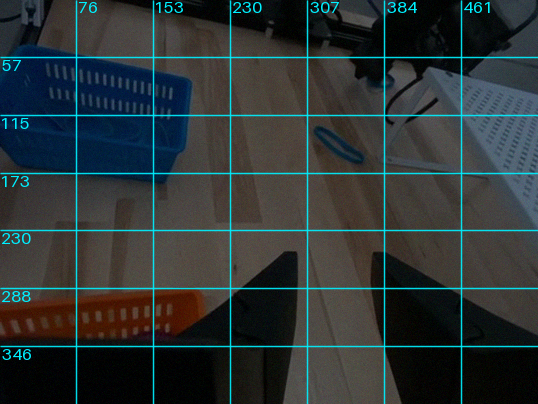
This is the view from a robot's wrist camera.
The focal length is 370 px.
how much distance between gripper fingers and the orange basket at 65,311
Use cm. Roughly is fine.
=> Looks like 19 cm.
